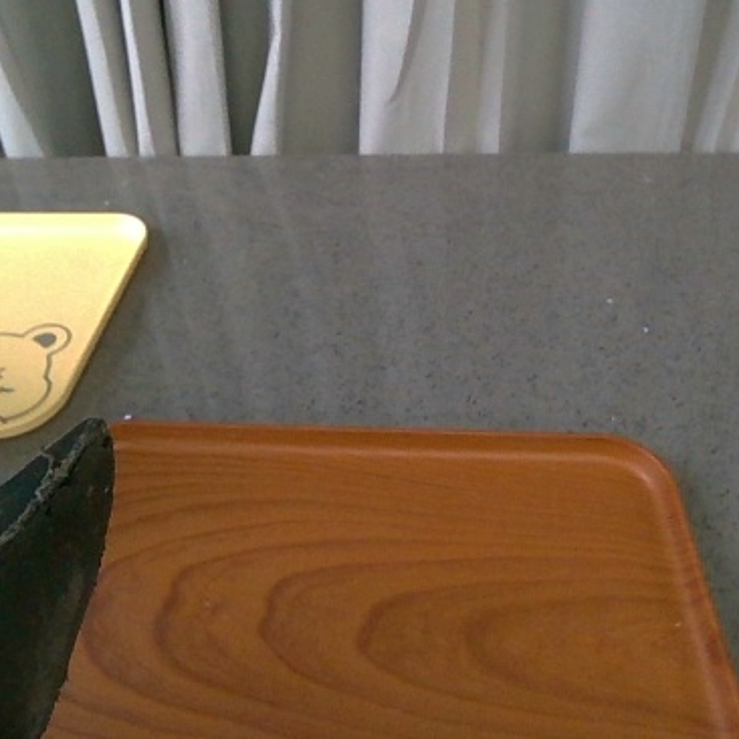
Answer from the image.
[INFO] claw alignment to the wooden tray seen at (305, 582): Left 0.04 metres; down 0.23 metres
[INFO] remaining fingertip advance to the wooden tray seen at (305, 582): 0.16 metres
